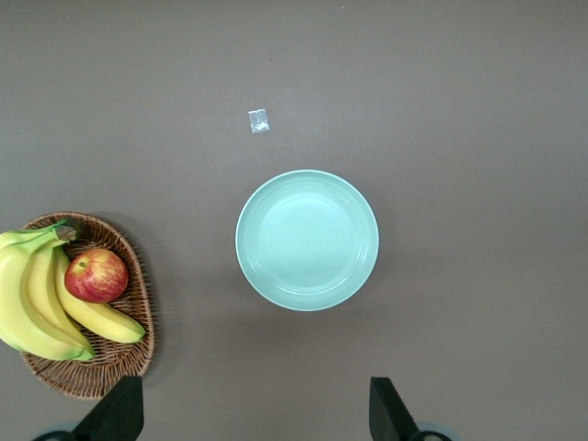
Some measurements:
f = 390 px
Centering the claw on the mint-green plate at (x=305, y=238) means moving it 44 millimetres right and 31 millimetres up.
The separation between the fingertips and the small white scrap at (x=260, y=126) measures 430 millimetres.
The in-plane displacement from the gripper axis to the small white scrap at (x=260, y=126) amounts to 20 millimetres left and 187 millimetres up.
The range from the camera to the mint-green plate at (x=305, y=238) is 550 millimetres.
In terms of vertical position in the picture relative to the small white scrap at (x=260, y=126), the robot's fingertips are further down.
